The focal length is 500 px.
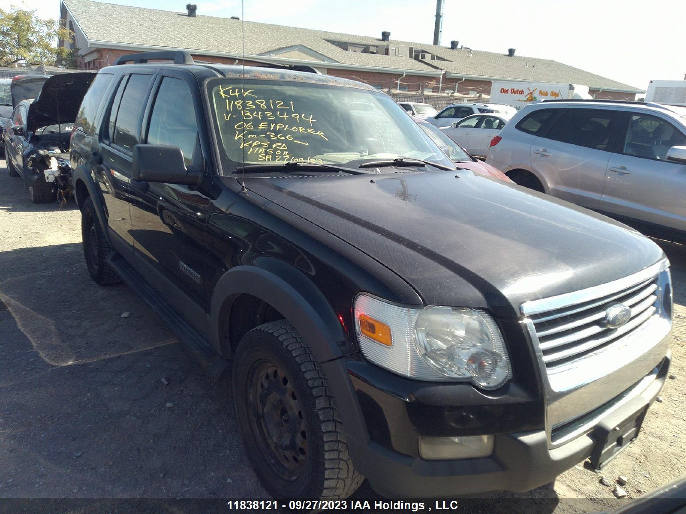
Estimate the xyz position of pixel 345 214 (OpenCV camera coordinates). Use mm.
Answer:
(10, -188, 2227)

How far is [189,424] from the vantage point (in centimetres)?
293

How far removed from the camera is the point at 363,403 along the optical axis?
1.73 metres

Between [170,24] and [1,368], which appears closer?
[1,368]

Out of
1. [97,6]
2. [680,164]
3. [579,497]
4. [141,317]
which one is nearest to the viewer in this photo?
[579,497]

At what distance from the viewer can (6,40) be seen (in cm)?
3061

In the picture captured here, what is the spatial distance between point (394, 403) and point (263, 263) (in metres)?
0.87

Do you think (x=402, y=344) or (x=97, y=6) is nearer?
(x=402, y=344)

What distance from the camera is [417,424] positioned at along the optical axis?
164 cm

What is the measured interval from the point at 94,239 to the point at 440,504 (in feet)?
13.3

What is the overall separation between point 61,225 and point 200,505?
20.1 ft

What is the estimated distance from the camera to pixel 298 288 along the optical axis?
198cm

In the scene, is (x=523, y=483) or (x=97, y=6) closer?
(x=523, y=483)

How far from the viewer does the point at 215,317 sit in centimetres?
259

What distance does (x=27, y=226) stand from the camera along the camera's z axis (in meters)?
7.04

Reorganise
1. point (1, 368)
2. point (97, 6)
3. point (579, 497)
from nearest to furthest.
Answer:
point (579, 497)
point (1, 368)
point (97, 6)

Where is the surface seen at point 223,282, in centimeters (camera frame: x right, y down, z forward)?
(-58, 12, 244)

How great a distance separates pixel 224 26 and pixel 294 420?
2913 centimetres

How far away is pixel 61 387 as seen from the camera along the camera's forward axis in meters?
3.25

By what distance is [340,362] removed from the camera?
180 cm

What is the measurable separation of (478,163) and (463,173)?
3.38 metres

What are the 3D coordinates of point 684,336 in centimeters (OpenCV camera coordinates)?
(282, 66, 412)

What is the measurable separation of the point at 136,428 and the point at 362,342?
1.80 m
